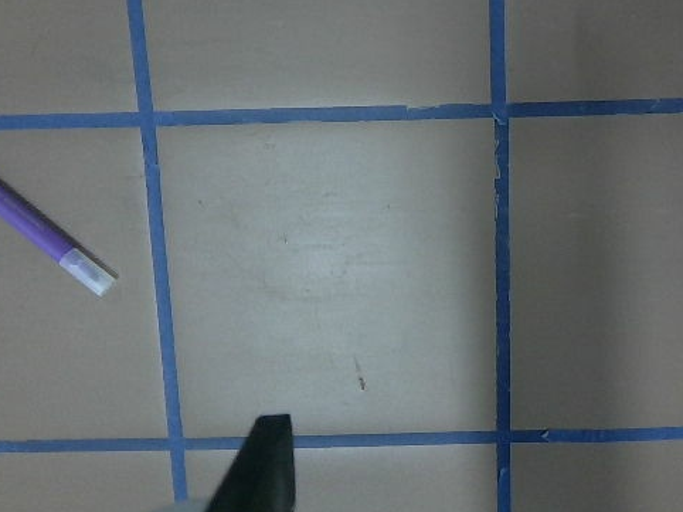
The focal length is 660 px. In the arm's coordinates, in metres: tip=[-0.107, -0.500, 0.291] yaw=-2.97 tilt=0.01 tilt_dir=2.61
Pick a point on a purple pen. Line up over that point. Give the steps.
Purple pen: pixel (4, 202)
Spot straight below the gripper: (456, 220)
Offset right in the picture ≈ -0.309 m
Offset up in the picture ≈ 0.022 m
Picture right, in the arm's axes = (cos(yaw), sin(yaw)) = (cos(-2.97), sin(-2.97)) = (-0.985, -0.171)
Picture up, in the arm's axes = (-sin(yaw), cos(yaw)) = (0.171, -0.985)
Move = offset right × picture right + offset up × picture up = -0.309 × (-0.985, -0.171) + 0.022 × (0.171, -0.985) = (0.308, 0.031) m
New position = tip + move = (-0.107, -0.500) + (0.308, 0.031) = (0.201, -0.469) m
Length of the move = √(0.308² + 0.031²) = 0.310 m
Lined up already (within 0.02 m)? 0.310 ≥ 0.02, so no
